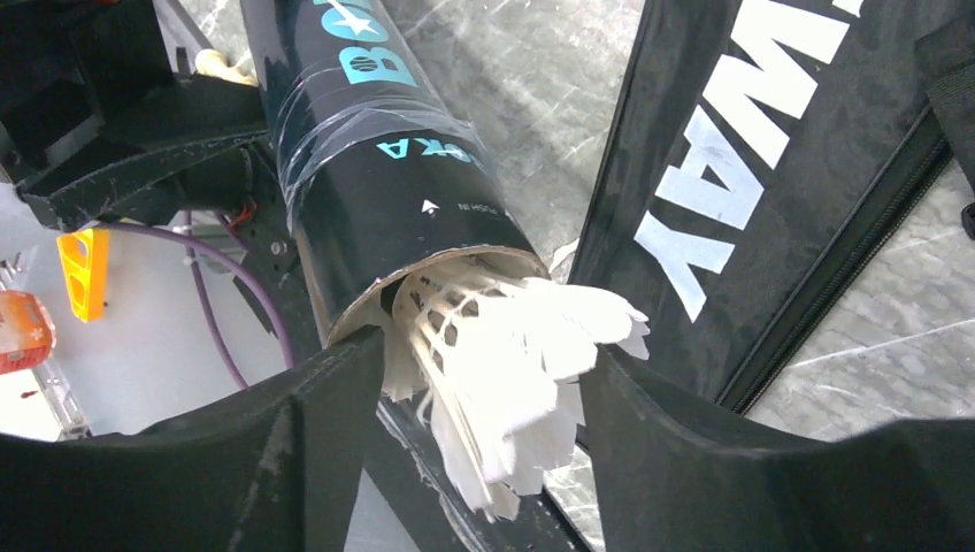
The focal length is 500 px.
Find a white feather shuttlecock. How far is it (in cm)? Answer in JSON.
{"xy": [492, 334], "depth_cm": 12.3}
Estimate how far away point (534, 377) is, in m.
0.12
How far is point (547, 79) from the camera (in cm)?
29.9
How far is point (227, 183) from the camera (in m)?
0.40
